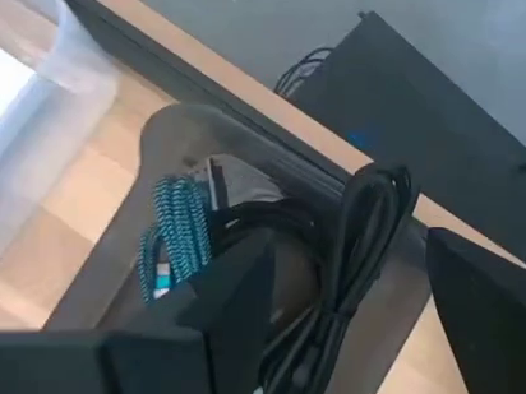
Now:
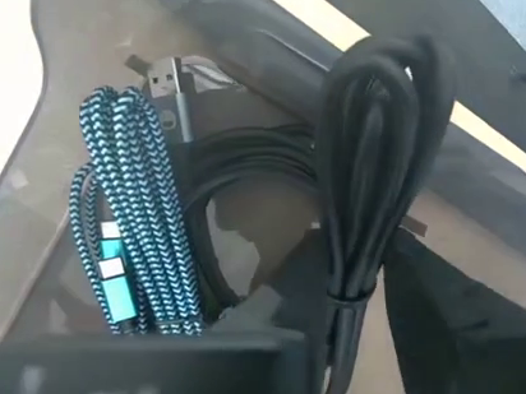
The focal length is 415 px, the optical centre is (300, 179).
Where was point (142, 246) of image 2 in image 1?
[184, 275]
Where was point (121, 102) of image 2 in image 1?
[179, 183]
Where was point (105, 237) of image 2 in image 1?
[159, 275]
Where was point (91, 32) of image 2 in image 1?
[163, 142]
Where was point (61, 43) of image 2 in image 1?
[145, 149]
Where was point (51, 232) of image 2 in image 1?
[126, 270]
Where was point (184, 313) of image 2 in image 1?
hidden
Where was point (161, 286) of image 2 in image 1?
hidden
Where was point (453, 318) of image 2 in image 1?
on the gripper
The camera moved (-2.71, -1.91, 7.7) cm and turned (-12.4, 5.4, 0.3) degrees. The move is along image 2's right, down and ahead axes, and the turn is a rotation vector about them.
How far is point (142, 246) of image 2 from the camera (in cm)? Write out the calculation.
In image 1: (184, 275)
Lens distortion: small
With the camera's turn undone = (184, 275) rotated by (12.4, -5.4, -0.3) degrees = (144, 186)
Disparity in y = 186 - 246 = -60 px
Pixels from centre = 186 - 179 = 7 px
Depth = (focal length * move down - pixels from centre * move ahead) / disparity = (415 * (-1.91) - 7 * 7.7) / (-60) = (-792.65 - 53.9) / (-60) = -846.55 / (-60) = 14.1 cm
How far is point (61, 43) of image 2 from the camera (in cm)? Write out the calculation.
In image 1: (145, 149)
Lens distortion: small
With the camera's turn undone = (145, 149) rotated by (12.4, -5.4, -0.3) degrees = (91, 53)
Disparity in x = 91 - 61 = 30 px
Pixels from centre = 91 - 300 = -209 px
Depth = (focal length * move right - pixels from centre * move ahead) / disparity = (415 * (-2.71) - (-209) * 7.7) / 30 = (-1124.65 - (-1609.3)) / 30 = 484.65 / 30 = 16.2 cm
